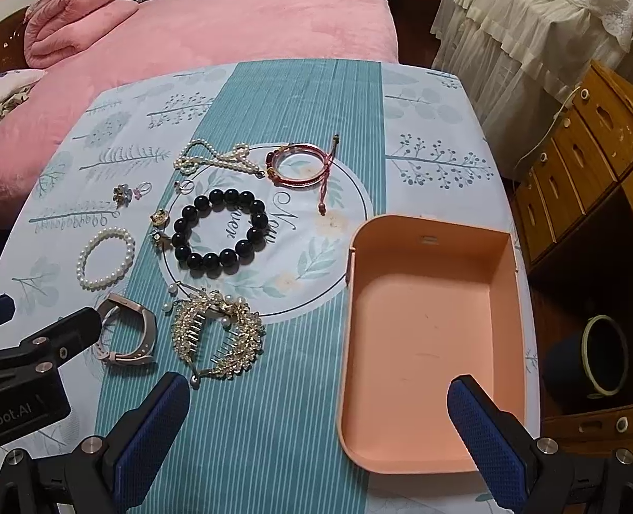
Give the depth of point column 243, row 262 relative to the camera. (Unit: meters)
It's about 0.272 meters away.
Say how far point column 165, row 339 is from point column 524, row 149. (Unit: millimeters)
Roughly 1266 millimeters in a straight line.
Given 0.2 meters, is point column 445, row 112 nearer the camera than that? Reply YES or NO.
NO.
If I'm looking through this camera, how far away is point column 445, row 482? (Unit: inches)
7.0 inches from the camera.
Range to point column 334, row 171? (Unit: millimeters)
It's 322 millimeters away.
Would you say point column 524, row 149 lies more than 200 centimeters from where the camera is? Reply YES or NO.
NO.
